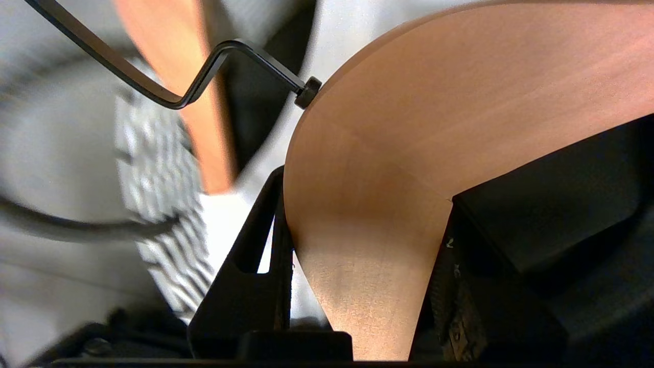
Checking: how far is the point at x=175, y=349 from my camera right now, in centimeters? 48.4 cm.
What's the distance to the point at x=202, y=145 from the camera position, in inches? 7.3 in.
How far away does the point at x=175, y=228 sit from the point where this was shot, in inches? 9.5 in.
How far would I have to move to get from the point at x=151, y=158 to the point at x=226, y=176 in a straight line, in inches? 2.6 in.
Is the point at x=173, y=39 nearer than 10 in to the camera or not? Yes.
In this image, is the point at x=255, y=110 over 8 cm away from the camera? Yes.
